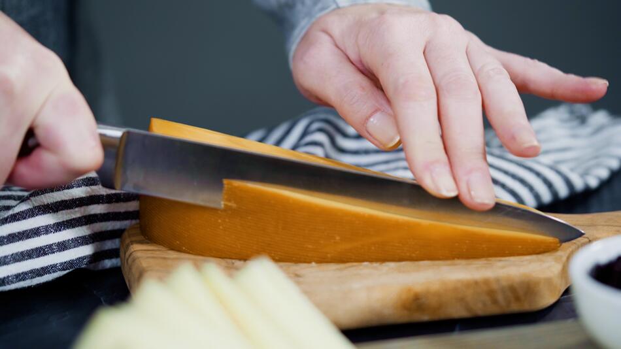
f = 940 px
Which of the two, the surface at (503, 188) or the block of cheese seen at (313, 220), is further from the camera?
=> The surface at (503, 188) is deeper.
How far is the block of cheese seen at (313, 220) to the knife seen at (220, 164)?
=> Estimated: 4.5 centimetres.
What depth does the camera see the knife at?
=> Around 39.1 centimetres.
